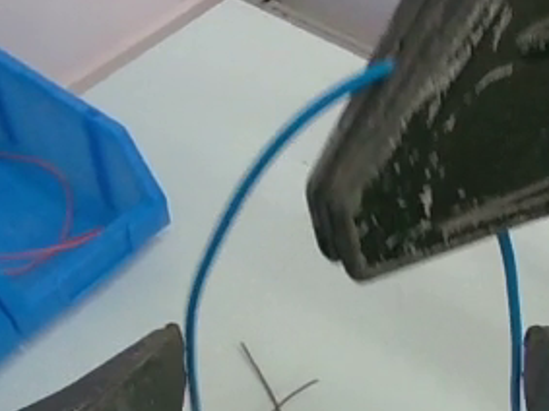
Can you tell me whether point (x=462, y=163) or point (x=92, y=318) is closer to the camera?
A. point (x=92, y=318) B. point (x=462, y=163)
B
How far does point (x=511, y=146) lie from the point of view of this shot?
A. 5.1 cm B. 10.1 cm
B
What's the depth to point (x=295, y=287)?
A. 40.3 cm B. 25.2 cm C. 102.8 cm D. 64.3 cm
D
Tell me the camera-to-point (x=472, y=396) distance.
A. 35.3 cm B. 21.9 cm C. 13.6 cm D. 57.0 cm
D
